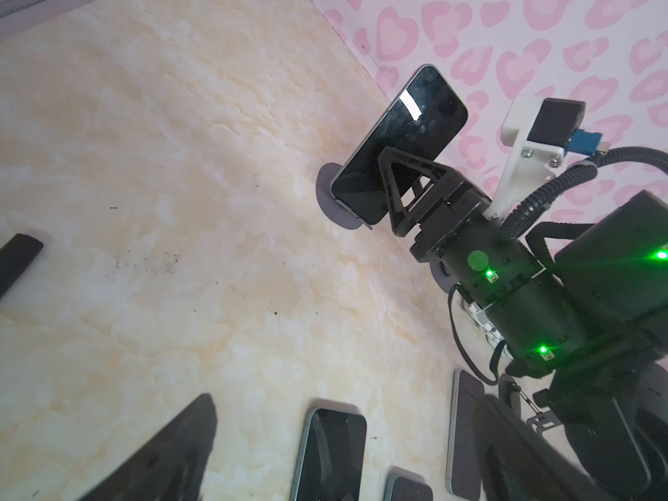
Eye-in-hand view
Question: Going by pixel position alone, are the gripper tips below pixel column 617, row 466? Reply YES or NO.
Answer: NO.

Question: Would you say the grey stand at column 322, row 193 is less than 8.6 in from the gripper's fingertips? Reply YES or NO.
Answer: NO.

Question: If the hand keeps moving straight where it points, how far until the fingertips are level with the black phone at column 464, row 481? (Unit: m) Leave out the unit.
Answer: 0.138

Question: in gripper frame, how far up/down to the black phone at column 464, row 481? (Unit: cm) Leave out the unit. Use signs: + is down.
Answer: 33.4

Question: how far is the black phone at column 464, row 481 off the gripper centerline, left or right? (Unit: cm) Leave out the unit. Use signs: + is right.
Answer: 15.8

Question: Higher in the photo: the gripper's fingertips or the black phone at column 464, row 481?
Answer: The gripper's fingertips.

